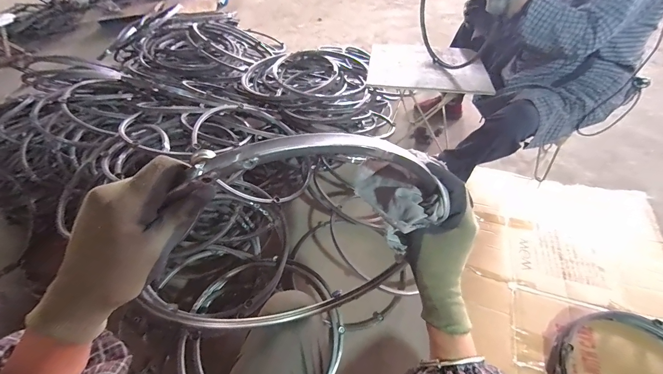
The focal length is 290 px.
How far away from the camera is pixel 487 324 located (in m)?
0.891

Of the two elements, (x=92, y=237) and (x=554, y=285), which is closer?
(x=92, y=237)

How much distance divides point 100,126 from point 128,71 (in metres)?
0.274

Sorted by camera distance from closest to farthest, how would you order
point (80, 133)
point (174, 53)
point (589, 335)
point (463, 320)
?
point (463, 320)
point (589, 335)
point (80, 133)
point (174, 53)

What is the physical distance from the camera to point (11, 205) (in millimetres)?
1237

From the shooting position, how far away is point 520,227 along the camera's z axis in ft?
3.652

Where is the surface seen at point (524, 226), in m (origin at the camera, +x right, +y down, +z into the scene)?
(0.740, 0.152, 1.113)

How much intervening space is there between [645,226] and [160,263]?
154.8cm

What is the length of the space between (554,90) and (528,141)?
0.600ft

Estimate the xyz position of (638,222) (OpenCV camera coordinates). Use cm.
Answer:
(115.1, 13.3, 108.7)

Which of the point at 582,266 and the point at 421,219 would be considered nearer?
the point at 421,219

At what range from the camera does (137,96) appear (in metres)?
1.349

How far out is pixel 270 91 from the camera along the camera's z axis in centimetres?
145.5

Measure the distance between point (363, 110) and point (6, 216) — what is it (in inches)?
64.59

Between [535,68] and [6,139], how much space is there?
85.11 inches

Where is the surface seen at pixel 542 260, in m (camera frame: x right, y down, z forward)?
(0.749, 0.262, 1.028)

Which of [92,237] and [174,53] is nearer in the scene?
[92,237]

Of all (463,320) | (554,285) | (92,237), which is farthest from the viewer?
(554,285)

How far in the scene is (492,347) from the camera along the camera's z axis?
0.859 m

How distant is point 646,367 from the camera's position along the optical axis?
2.612 feet

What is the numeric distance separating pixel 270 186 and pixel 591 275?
1185 millimetres

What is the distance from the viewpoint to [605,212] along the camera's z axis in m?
1.138

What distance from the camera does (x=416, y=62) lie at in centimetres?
119.4
